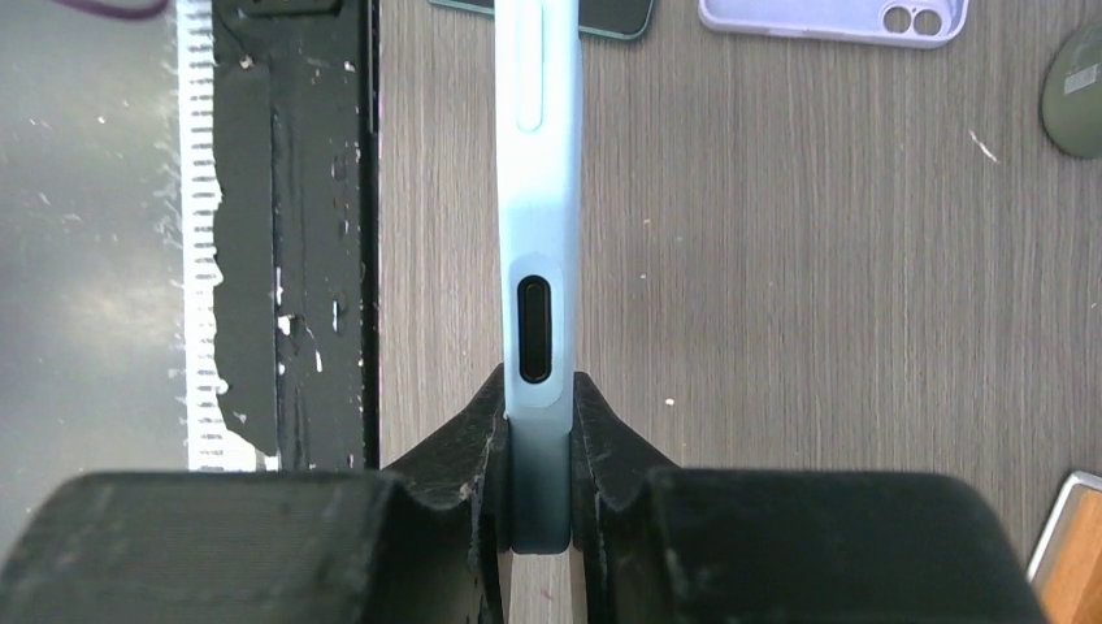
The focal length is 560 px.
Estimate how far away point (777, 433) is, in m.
0.350
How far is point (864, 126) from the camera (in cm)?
33.8
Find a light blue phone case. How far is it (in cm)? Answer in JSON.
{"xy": [537, 46], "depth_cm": 8.0}
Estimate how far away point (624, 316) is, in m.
0.357
